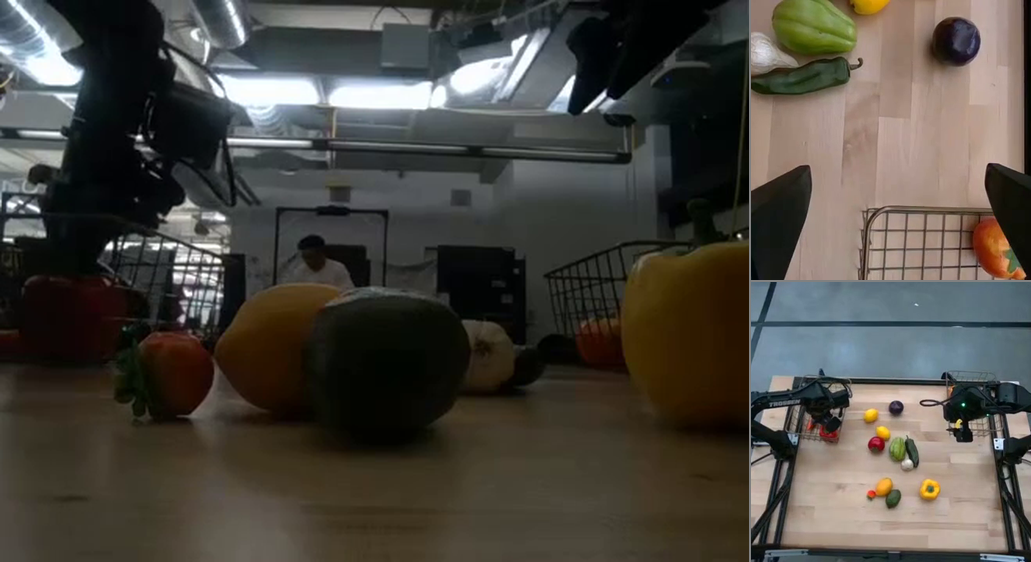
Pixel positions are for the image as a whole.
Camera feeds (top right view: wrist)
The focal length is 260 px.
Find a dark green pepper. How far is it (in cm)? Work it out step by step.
Location: (800, 78)
Opposite edges: (751, 89), (858, 66)
Apparent size = sqrt((858 - 751)^2 + (89 - 66)^2) = 109 px
Real size ≈ 14.0 cm
Distance from the camera = focal length * real size / apparent size = 260 * 14.0 / 109 = 33.4 cm
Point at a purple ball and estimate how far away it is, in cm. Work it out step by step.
Location: (955, 40)
Opposite edges: (932, 41), (980, 41)
Apparent size = 980 - 932 = 48 px
Real size ≈ 6.5 cm
Distance from the camera = focal length * real size / apparent size = 260 * 6.5 / 48 = 35.2 cm
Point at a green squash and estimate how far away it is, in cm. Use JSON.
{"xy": [813, 24], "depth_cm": 30.3}
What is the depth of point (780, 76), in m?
0.309
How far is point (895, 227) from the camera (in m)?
0.357
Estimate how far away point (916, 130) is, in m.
0.375
